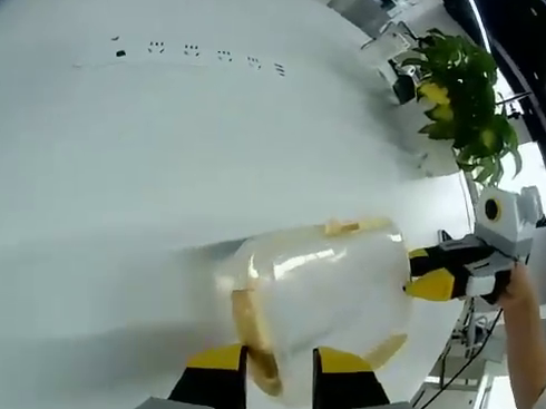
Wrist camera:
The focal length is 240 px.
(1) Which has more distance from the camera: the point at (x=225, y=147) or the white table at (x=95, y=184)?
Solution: the point at (x=225, y=147)
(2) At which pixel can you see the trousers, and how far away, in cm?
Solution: I can't spot any trousers.
